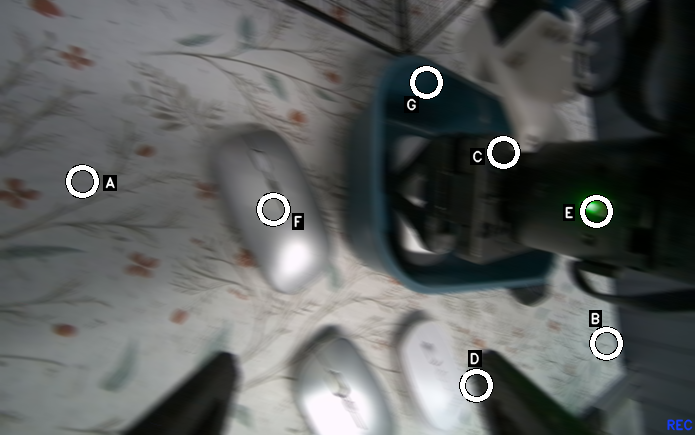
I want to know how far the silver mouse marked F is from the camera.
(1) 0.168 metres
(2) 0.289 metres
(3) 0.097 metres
1
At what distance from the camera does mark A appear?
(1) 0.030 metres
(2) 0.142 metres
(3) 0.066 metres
2
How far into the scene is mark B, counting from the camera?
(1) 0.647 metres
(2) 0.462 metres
2
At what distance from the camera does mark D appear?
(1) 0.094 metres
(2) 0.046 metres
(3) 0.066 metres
1
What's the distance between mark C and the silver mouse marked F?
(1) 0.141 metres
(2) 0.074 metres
1
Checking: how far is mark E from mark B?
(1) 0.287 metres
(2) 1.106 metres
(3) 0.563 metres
3
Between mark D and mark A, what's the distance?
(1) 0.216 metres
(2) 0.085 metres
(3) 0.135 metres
1
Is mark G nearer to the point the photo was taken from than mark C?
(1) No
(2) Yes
1
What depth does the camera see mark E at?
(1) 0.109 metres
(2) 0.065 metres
1
